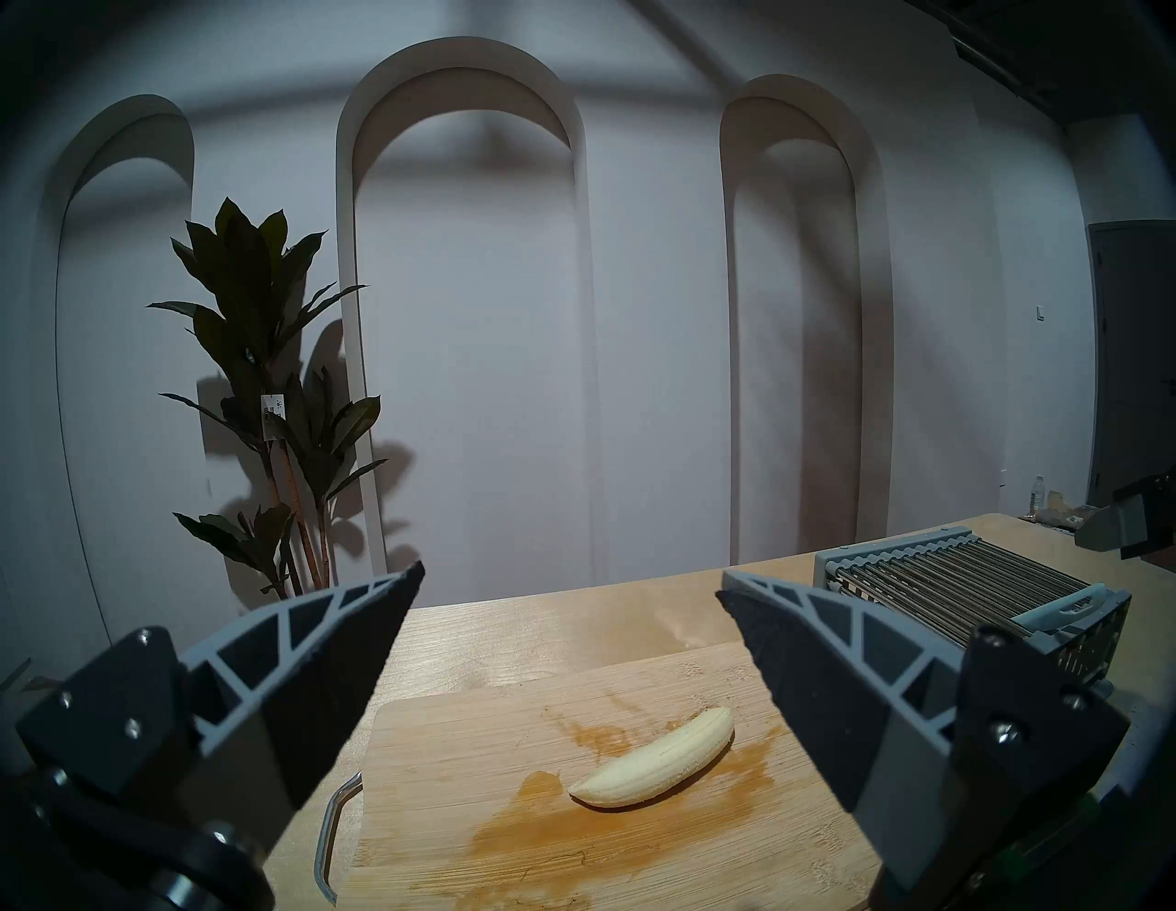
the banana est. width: 32 millimeters.
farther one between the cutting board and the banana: The cutting board.
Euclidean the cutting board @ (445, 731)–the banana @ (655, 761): 165 millimeters.
